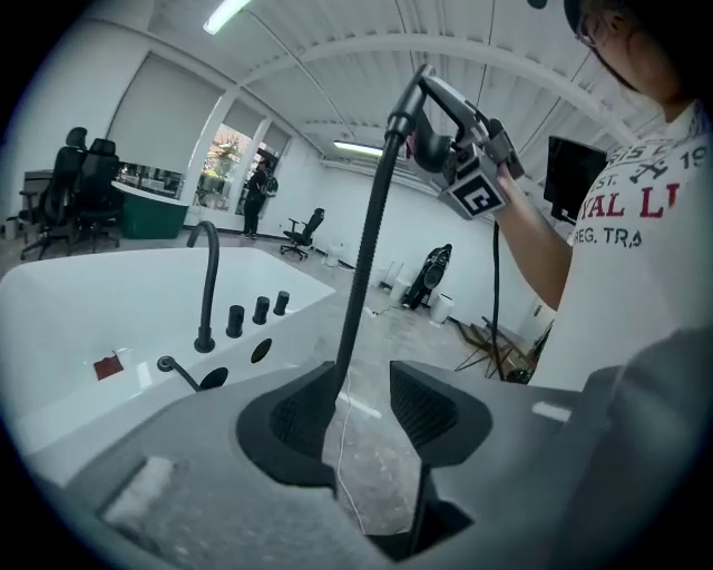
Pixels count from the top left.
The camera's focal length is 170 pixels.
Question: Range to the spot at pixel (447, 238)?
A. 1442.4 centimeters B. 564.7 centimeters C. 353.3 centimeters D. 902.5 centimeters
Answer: C

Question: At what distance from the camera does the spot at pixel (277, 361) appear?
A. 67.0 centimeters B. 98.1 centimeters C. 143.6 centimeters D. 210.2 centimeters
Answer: A

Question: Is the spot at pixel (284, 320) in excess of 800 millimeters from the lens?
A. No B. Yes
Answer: A

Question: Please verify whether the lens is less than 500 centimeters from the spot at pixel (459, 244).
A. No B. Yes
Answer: B

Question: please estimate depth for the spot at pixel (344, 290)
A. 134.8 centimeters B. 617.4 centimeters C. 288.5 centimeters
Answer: C

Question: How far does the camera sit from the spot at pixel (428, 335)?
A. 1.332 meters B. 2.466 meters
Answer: B

